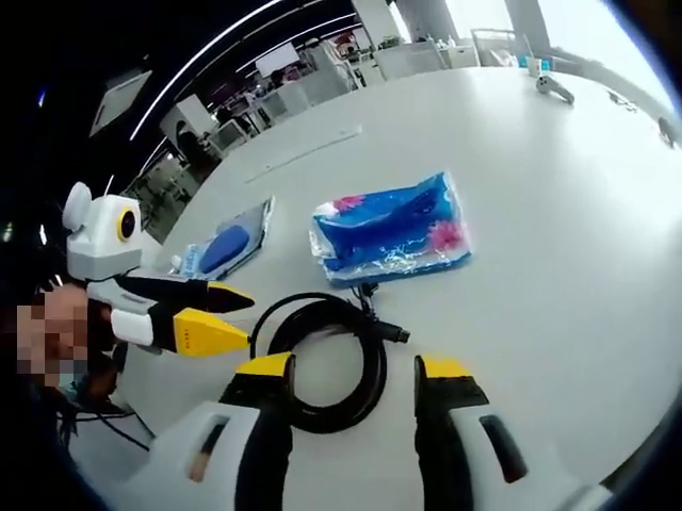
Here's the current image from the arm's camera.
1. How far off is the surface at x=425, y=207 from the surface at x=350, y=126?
38.5 centimeters
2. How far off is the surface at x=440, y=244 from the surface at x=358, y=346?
10.7 centimeters
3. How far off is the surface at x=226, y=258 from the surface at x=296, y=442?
26.8 centimeters
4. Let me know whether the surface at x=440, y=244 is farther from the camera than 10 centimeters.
yep
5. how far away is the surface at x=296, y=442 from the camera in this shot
12.7 centimeters
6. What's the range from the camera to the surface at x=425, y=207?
18.5 centimeters
